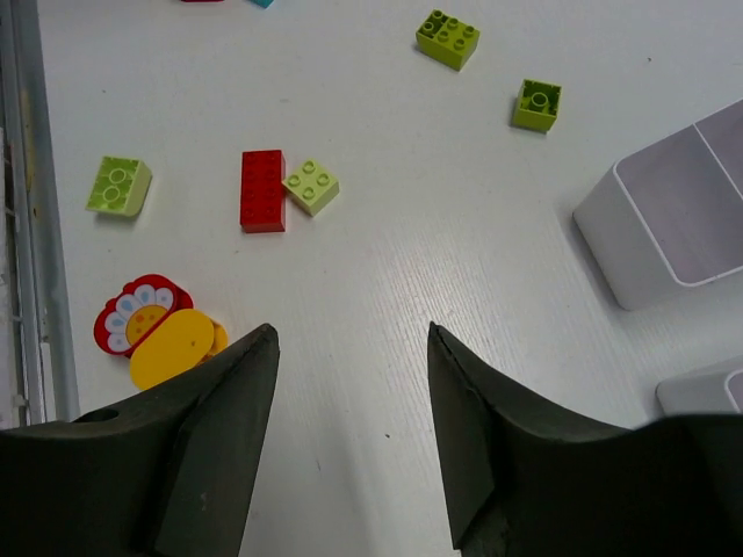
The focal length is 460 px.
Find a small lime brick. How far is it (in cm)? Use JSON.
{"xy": [310, 186], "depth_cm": 35.0}
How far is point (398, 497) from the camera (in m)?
0.31
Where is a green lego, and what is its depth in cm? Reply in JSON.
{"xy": [445, 40], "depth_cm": 38.9}
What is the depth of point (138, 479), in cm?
6.1
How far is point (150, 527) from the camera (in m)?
0.07
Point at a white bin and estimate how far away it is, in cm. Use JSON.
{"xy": [658, 221], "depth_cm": 33.8}
